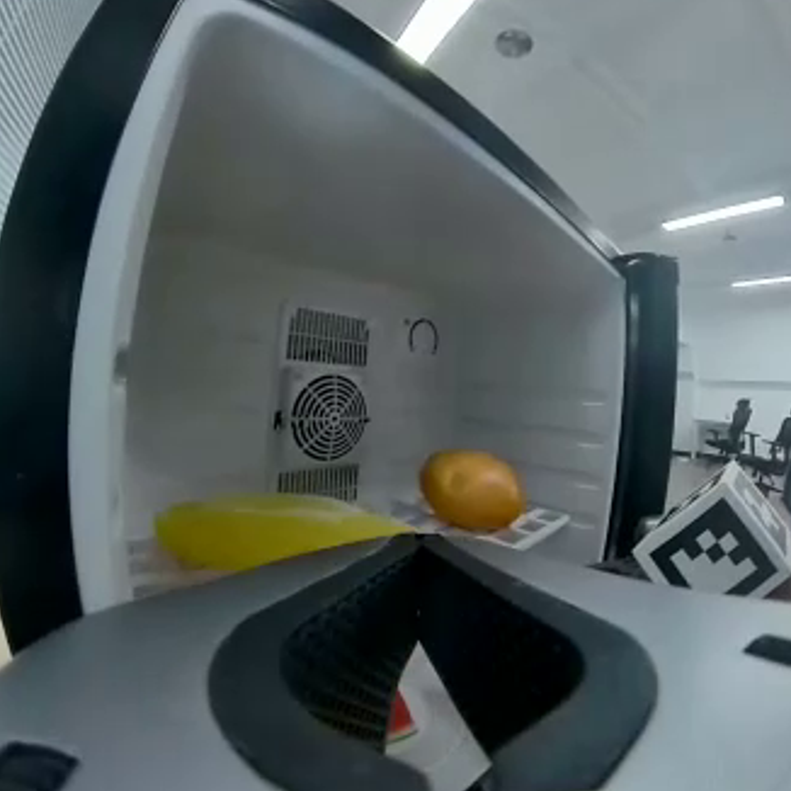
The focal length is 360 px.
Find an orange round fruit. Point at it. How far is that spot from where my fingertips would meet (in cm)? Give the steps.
Where the fingertips would meet: pixel (438, 526), depth ≈ 11.0 cm
Orange round fruit: pixel (471, 491), depth ≈ 28.4 cm
Forward = object depth - fingertip depth = 28.4 - 11.0 = 17.4 cm
Right of the fingertips ≈ 3.9 cm
Down from the fingertips ≈ 5.4 cm
Distance = √(forward² + right² + down²) = √(17.4² + 3.9² + 5.4²) = 18.6 cm
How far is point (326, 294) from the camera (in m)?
0.341
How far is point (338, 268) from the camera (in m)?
0.336
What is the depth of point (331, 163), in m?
0.167
